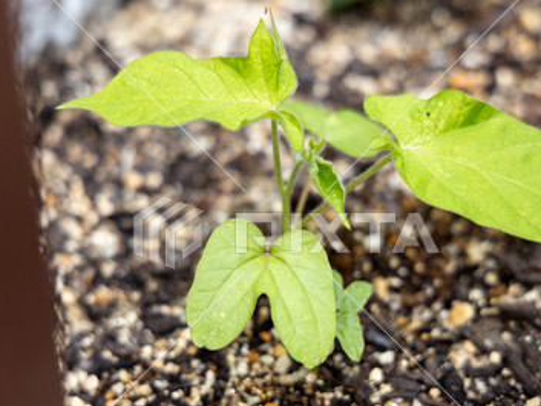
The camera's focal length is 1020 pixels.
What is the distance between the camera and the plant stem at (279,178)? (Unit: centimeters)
Looks like 26.7 centimeters.
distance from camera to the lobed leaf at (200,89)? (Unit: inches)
Somewhere near 9.8 inches.
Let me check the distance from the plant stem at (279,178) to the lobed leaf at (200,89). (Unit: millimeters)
Approximately 34 millimeters.
